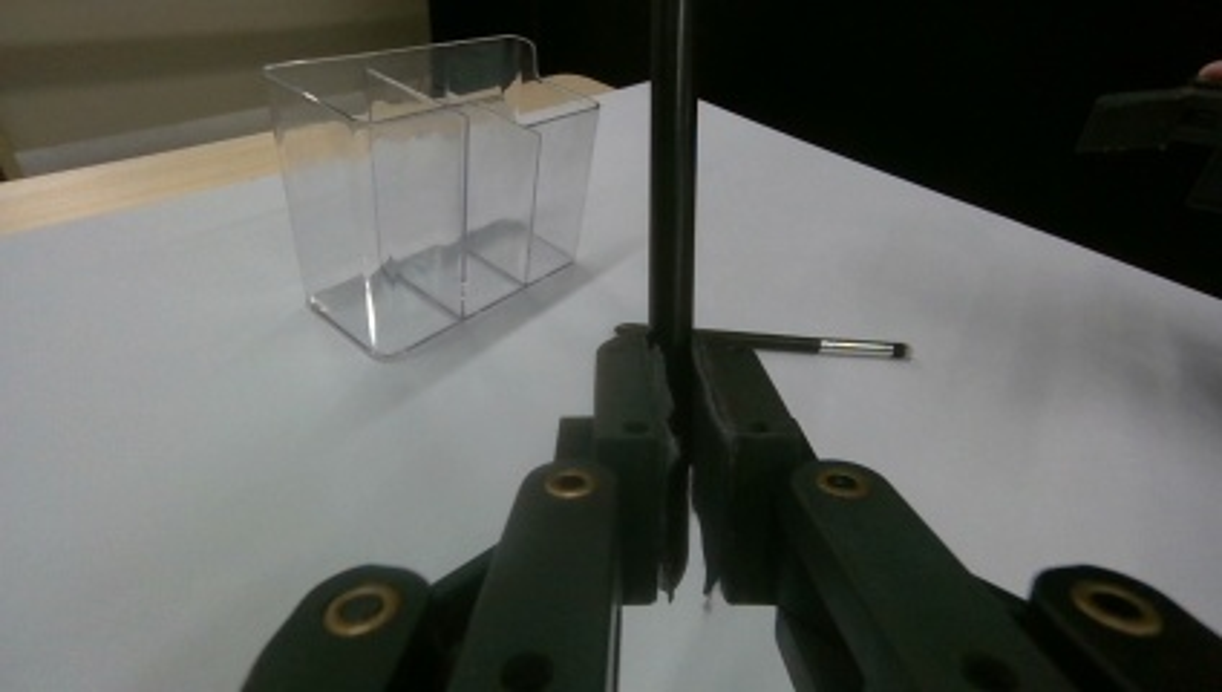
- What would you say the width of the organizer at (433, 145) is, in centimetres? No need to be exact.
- About 13 cm
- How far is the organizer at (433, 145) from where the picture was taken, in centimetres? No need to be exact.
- About 22 cm
